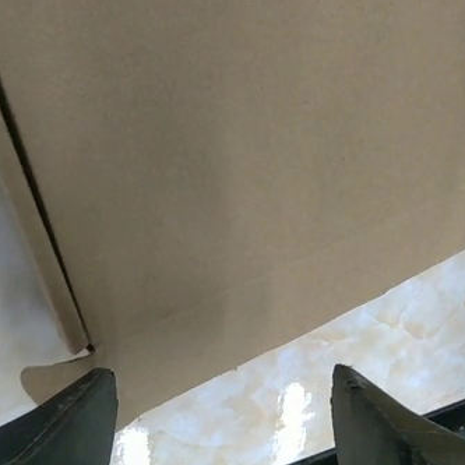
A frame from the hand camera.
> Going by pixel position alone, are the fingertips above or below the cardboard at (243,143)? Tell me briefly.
In the picture, the fingertips are below the cardboard at (243,143).
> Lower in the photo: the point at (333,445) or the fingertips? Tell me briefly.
In the photo, the point at (333,445) appears lower than the fingertips.
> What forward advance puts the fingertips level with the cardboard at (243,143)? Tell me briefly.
The approach-axis offset between the TCP and the cardboard at (243,143) is 2.2 in.
